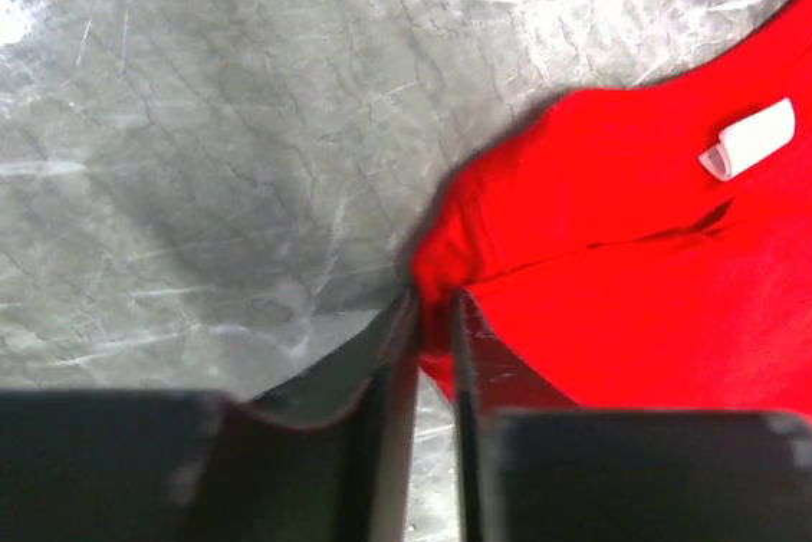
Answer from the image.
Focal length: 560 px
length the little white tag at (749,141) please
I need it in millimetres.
32 millimetres

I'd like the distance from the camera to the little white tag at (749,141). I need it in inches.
6.5 inches

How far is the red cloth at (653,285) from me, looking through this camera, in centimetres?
18.4 centimetres

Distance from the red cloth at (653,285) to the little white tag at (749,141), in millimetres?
53 millimetres

